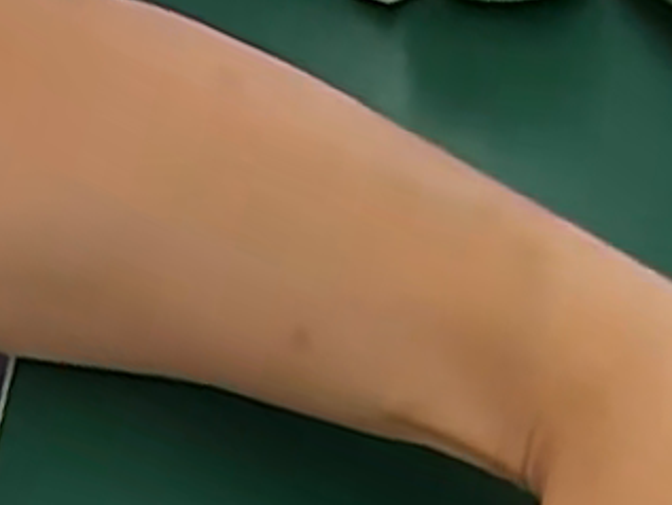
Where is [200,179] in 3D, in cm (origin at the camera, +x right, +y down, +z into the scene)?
(-3.0, -1.6, 27.6)

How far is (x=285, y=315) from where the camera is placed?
26.7 centimetres

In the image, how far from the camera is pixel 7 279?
305 mm

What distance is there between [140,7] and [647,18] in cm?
19.6

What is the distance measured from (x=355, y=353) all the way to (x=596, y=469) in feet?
0.218

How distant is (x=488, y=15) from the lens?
0.447m

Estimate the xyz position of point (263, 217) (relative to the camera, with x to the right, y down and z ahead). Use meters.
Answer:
(-0.016, -0.007, 0.266)

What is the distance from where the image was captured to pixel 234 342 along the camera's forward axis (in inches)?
11.04

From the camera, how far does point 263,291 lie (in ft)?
0.880

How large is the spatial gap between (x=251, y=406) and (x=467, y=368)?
95 mm

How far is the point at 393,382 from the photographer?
0.257m

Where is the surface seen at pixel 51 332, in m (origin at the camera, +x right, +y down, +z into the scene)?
(-0.072, 0.020, 0.313)

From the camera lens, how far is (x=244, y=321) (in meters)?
0.275

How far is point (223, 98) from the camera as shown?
0.940 ft

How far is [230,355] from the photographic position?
28.4 cm
